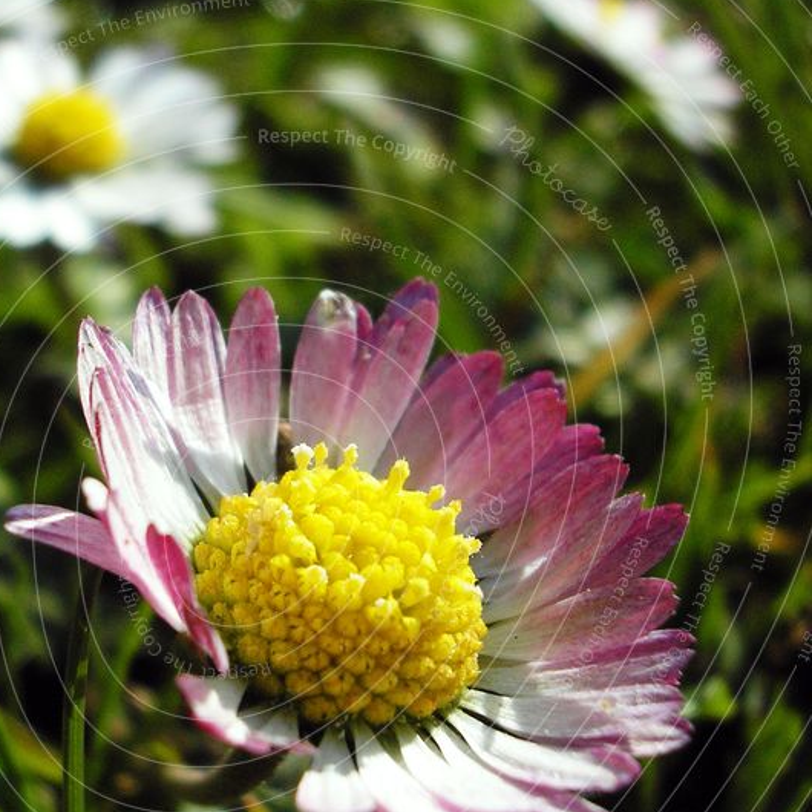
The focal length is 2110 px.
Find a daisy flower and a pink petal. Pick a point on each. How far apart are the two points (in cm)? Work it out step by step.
Daisy flower: pixel (388, 570), depth ~ 6.5 cm
Pink petal: pixel (135, 442), depth ~ 6.3 cm
Offset in the image plane ~ 0.9 cm
Depth offset = 6.5 - 6.3 = 0.2 cm
Straight-line distance = sqrt(offset in the image plane**2 + depth offset**2) = sqrt(0.9**2 + 0.2**2) = 0.9 cm
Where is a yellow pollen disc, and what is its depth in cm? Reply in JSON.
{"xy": [343, 590], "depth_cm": 6.4}
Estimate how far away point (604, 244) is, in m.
0.101
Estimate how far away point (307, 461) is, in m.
0.067
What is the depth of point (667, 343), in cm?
9.4
